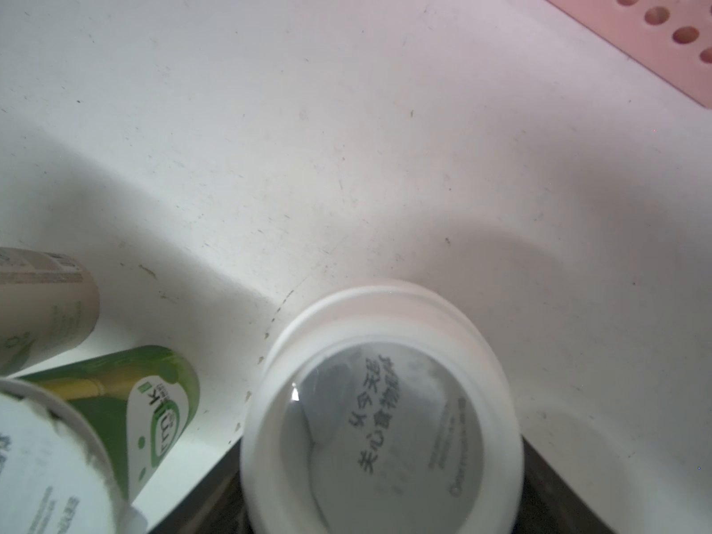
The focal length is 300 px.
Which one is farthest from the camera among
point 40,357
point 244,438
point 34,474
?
point 40,357

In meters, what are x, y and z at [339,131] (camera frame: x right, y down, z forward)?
(-0.007, -0.063, 0.149)

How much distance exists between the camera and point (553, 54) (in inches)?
5.63

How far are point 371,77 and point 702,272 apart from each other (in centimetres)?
19.3

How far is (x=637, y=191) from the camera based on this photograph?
14.2 cm

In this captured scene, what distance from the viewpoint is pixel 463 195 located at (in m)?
0.147

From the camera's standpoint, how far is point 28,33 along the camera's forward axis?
6.14 inches

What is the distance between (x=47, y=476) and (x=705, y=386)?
0.275 metres

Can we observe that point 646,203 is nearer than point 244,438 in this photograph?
No

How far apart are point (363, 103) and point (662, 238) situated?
164 millimetres

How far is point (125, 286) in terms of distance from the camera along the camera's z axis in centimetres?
15.8

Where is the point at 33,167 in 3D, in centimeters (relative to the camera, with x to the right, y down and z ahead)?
(-15.8, -4.6, 15.8)

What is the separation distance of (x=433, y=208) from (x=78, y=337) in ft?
0.596

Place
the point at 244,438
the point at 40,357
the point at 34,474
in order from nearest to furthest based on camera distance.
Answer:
the point at 244,438, the point at 34,474, the point at 40,357

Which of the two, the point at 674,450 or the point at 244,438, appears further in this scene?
the point at 674,450

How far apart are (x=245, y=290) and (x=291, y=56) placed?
0.110m

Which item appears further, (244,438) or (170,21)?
(170,21)

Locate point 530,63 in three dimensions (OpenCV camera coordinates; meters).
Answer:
(0.088, -0.095, 0.143)

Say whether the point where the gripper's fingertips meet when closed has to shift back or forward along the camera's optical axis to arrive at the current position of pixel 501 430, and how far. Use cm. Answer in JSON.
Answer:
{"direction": "back", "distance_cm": 3.1}

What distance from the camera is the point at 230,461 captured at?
7.6 cm

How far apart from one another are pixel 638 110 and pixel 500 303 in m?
0.115

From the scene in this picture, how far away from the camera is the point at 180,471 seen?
6.44 inches

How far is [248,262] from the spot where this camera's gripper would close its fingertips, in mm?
99

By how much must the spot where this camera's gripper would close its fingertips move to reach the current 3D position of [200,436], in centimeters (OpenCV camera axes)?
(-8.7, 3.2, 6.6)

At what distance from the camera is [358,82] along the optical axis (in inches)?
5.81

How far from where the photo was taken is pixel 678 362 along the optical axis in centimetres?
14.4

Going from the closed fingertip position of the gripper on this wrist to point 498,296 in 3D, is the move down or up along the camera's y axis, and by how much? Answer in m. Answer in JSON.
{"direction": "up", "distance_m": 0.036}
